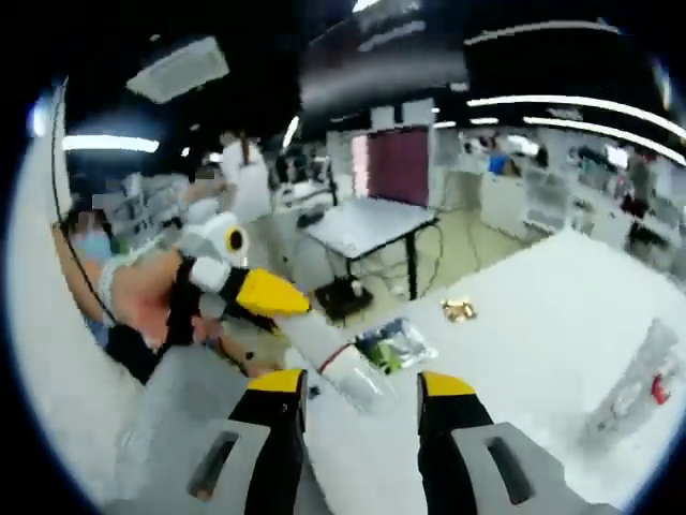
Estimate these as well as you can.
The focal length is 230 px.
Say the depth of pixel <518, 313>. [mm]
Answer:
404 mm
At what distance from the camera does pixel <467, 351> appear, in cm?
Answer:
34.0 cm
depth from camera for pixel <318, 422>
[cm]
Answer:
24.7 cm
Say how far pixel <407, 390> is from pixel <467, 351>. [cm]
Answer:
13.2 cm
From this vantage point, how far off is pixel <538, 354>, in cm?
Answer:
30.2 cm
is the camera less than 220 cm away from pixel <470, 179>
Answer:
nope
